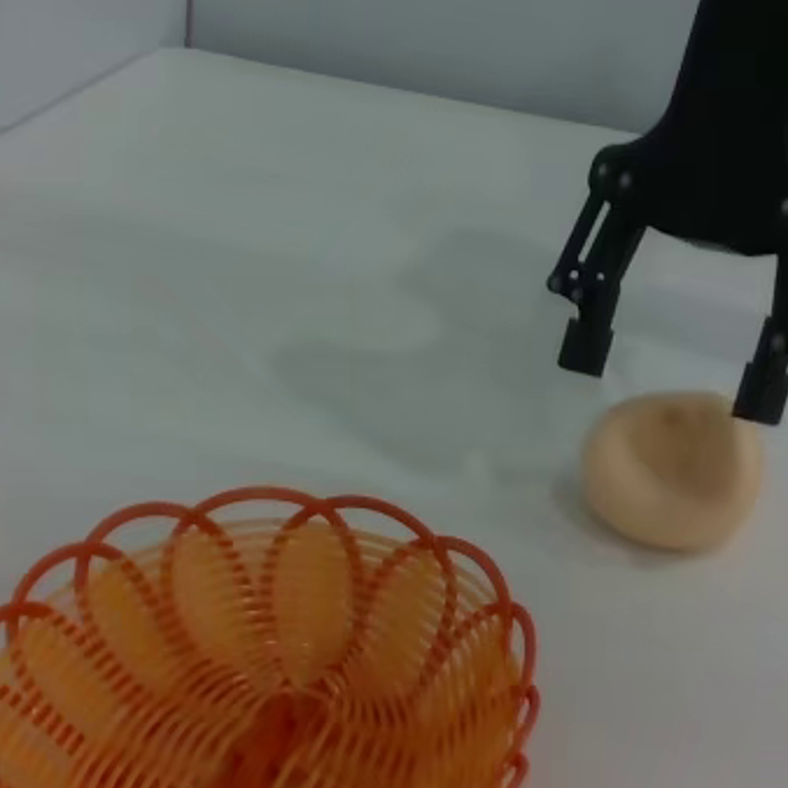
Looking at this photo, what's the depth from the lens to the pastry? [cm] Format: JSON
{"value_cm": 47.9}
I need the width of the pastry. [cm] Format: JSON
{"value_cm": 5.9}
